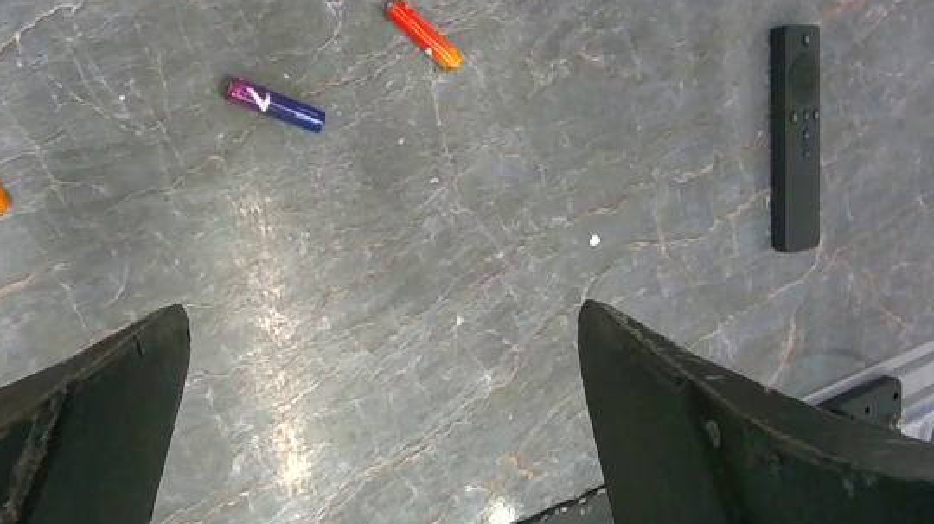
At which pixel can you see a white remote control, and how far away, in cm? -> not in the image
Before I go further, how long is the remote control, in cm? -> ~15 cm
